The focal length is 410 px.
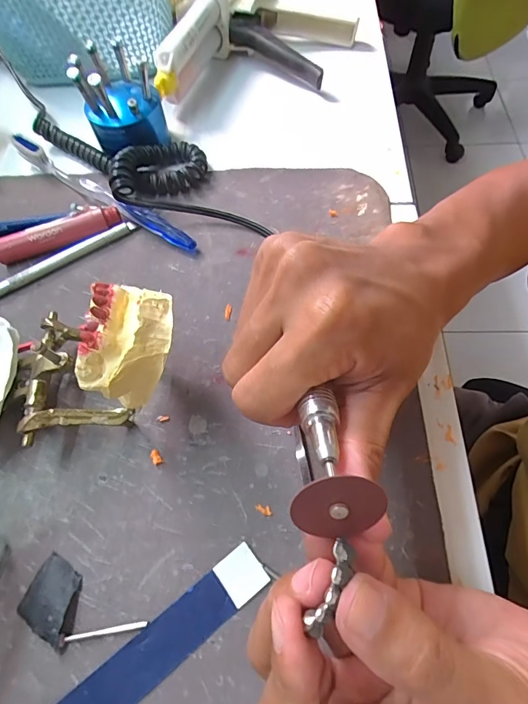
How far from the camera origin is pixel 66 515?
20.8cm

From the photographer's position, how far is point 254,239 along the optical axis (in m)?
0.29

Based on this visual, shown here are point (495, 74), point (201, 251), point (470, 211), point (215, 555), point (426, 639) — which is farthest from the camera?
point (495, 74)

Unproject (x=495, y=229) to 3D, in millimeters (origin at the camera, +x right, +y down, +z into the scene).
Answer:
(139, -74, 245)

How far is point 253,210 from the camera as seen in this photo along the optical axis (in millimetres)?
306

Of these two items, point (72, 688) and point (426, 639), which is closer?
point (426, 639)

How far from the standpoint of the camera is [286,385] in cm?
14.2

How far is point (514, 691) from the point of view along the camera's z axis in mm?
113

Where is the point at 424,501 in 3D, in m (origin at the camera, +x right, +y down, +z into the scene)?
(0.080, 0.075, 0.204)

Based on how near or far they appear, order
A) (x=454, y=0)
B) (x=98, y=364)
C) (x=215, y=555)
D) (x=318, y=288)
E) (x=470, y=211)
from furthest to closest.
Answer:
(x=454, y=0) → (x=470, y=211) → (x=215, y=555) → (x=98, y=364) → (x=318, y=288)

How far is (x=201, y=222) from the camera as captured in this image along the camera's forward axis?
0.30 metres

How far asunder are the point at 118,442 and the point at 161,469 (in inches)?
1.17

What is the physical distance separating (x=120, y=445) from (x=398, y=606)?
0.16 meters

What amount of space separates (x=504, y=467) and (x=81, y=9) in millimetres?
558

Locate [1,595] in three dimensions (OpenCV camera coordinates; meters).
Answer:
(-0.125, 0.116, 0.194)

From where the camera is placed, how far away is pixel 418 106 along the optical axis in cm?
141.7

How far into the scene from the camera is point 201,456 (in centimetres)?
21.9

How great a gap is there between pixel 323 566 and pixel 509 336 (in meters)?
1.19

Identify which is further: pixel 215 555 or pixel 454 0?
pixel 454 0

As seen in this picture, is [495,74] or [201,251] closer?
[201,251]

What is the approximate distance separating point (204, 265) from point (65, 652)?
0.730 ft

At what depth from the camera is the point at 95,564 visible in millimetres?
198

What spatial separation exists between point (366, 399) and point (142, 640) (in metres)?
0.15
